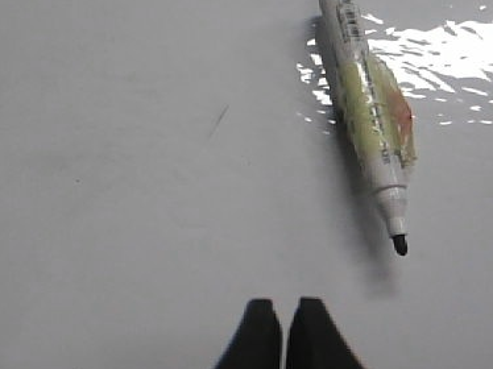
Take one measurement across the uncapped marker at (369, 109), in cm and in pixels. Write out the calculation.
Physical size ≈ 2.9 cm
Endpoints: (341, 121), (403, 96)
Size in the image = √((403 - 341)² + (121 - 96)²) = 67 px
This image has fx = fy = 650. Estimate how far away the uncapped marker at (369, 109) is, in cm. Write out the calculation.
Depth = focal length × physical size / size in the image = 650 × 2.9 / 67 = 28.1 cm
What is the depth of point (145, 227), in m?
0.272
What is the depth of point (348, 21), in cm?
27.4
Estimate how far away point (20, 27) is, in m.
0.312
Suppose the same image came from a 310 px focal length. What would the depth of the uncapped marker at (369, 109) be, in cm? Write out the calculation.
Depth = focal length × physical size / size in the image = 310 × 2.9 / 67 = 13.4 cm
